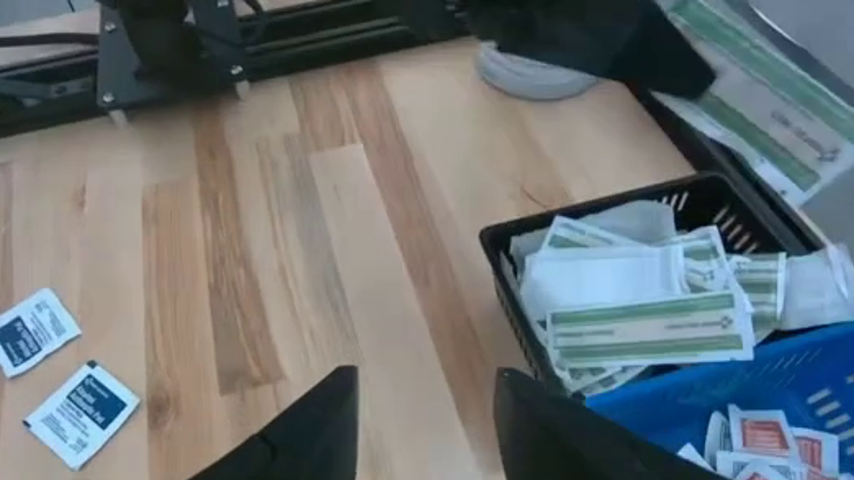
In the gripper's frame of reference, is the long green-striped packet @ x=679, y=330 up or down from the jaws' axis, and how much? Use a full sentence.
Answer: The TCP, moving up or down in the end effector's frame to center on the long green-striped packet @ x=679, y=330, needs to go 4.9 centimetres down.
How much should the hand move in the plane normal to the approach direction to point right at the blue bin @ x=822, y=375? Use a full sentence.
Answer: To center the blue bin @ x=822, y=375 on the tool axis, the gripper moves 21.6 centimetres to the right and 7.7 centimetres down.
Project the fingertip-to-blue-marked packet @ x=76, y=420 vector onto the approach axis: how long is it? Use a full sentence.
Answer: The approach depth from the fingertips to the blue-marked packet @ x=76, y=420 is about 17.0 centimetres.
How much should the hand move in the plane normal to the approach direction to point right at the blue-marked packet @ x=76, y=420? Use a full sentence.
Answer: For a straight-on approach to the blue-marked packet @ x=76, y=420, shift the end effector 18.8 centimetres to the left and 12.1 centimetres down.
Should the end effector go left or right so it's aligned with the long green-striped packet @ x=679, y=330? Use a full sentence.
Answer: In this image, the long green-striped packet @ x=679, y=330 sits on the gripper's right.
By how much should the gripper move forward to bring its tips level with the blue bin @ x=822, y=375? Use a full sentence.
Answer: To be level with the blue bin, the gripper must still advance 14.3 centimetres.
